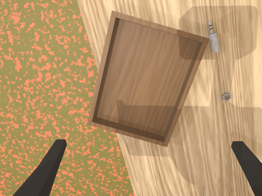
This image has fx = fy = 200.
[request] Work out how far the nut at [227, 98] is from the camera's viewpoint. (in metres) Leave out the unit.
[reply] 0.250
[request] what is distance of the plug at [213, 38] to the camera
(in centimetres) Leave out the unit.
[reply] 22.2
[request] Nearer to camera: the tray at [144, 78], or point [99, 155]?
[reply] tray at [144, 78]
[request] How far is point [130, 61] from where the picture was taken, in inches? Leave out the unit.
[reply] 9.6
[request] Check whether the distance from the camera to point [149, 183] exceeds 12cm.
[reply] yes
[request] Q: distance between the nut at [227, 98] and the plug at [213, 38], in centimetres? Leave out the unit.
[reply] 7.9
